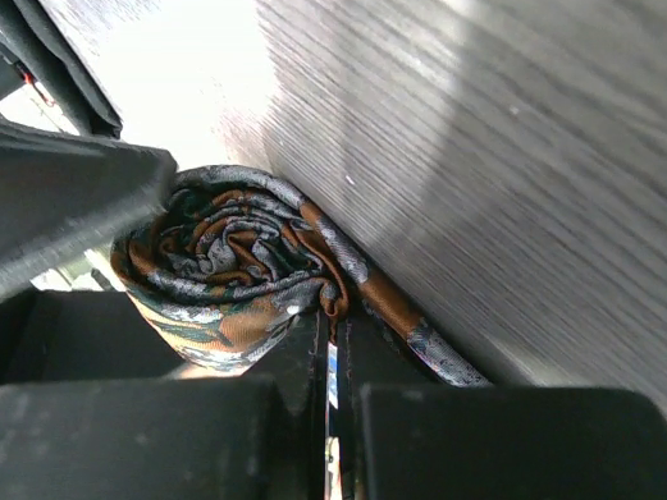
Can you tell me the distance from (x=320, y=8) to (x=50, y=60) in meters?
0.24

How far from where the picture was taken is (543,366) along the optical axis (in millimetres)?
89

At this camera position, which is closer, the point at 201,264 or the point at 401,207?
the point at 401,207

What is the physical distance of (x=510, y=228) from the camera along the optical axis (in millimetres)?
66

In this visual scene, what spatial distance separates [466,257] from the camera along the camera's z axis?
0.08 metres

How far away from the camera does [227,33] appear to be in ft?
0.30

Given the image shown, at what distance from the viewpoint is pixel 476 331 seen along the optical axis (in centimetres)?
10.2

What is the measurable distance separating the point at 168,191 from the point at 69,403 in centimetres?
7.8

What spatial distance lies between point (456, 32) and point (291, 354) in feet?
0.21

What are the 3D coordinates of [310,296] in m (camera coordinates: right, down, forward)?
(-0.006, 0.011, 0.124)

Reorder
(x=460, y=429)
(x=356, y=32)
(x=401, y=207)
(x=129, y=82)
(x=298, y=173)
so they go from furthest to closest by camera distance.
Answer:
(x=129, y=82) > (x=298, y=173) > (x=401, y=207) > (x=356, y=32) > (x=460, y=429)

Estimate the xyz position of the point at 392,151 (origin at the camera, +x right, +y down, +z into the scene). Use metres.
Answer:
(0.009, -0.015, 0.075)

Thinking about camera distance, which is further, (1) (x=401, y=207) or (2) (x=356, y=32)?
(1) (x=401, y=207)

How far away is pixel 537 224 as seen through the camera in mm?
61

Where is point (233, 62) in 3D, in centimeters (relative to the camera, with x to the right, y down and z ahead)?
(-1.9, -3.7, 9.8)

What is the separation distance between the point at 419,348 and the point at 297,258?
0.04 m

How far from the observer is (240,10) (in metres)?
0.08

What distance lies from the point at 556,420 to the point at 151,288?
0.362 feet

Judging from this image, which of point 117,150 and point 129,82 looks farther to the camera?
point 129,82

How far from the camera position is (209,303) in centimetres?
12.3

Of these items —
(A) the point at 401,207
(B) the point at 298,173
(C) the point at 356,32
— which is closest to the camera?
(C) the point at 356,32

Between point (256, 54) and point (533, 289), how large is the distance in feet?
0.20

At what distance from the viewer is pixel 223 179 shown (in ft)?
0.44
